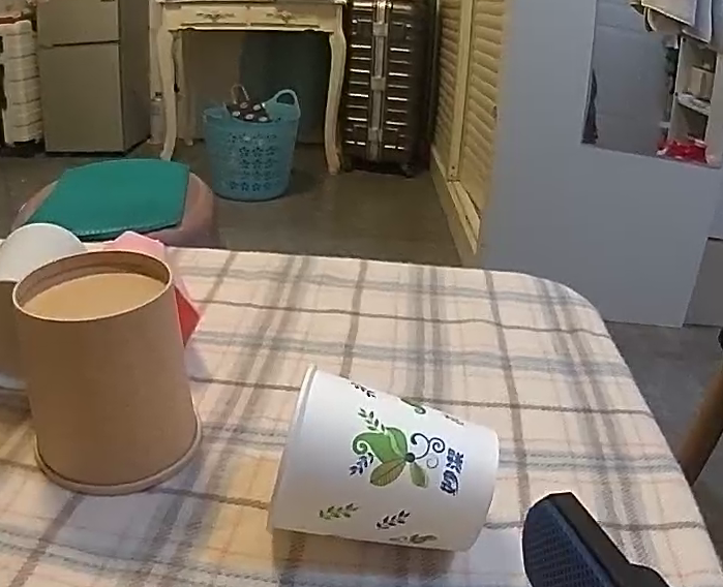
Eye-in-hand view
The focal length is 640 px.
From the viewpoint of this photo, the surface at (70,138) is 262.4 cm away.
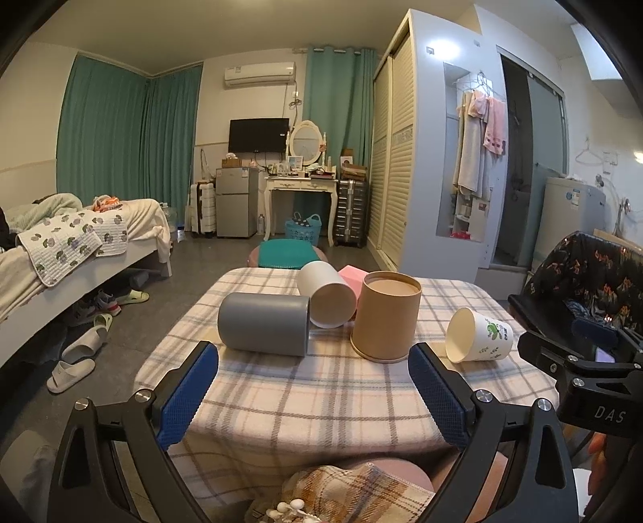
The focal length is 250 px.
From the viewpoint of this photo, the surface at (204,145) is 270.7 cm away.
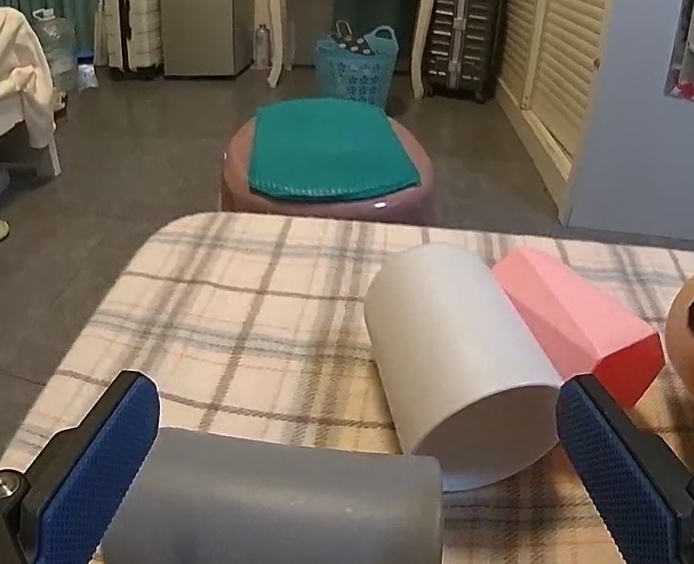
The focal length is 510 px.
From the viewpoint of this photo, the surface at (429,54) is 221.5 cm away.
